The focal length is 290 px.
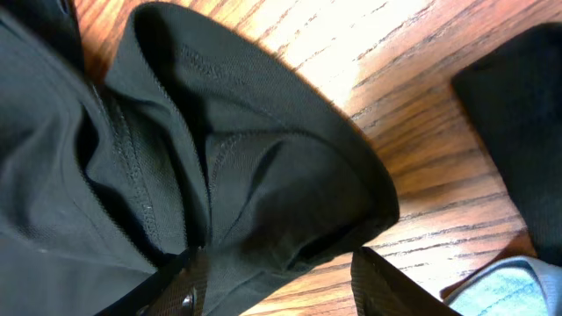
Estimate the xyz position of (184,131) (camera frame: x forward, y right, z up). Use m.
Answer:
(0.124, -0.041, 0.011)

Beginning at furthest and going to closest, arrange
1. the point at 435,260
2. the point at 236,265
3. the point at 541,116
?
the point at 236,265 → the point at 435,260 → the point at 541,116

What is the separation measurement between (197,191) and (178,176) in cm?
1.1

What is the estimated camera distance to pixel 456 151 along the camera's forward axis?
3.85 inches

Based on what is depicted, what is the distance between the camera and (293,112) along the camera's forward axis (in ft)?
0.371

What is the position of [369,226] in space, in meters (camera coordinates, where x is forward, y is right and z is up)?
(0.113, 0.036, -0.028)

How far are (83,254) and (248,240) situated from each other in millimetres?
99

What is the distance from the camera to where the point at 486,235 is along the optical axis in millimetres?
101

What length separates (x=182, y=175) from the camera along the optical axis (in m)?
0.134

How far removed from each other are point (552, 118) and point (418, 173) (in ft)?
0.130

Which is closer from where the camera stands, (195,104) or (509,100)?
(509,100)

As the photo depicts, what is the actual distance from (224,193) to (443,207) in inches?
3.50

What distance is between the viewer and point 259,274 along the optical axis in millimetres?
136

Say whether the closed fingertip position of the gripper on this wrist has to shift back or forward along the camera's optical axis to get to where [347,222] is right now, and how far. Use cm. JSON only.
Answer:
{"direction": "forward", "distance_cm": 2.1}

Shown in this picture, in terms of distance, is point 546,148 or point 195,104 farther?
point 195,104

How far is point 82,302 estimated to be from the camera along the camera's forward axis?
211 millimetres

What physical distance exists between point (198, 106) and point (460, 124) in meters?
0.101

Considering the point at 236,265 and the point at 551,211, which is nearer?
the point at 551,211

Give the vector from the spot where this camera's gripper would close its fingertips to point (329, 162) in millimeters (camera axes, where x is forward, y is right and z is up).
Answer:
(18, 20, 32)

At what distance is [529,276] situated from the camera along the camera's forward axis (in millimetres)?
95

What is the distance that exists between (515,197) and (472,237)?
0.020 meters

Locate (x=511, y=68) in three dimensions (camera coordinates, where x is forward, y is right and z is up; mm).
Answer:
(84, 69, 26)

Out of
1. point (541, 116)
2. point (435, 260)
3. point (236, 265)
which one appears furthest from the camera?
point (236, 265)

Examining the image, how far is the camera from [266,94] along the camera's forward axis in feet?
0.375

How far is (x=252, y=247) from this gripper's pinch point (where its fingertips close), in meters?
0.039

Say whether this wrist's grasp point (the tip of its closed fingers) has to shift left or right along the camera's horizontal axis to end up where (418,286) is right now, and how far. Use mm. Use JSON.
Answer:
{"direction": "right", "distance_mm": 32}

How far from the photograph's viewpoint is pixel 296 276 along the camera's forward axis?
13.1 centimetres
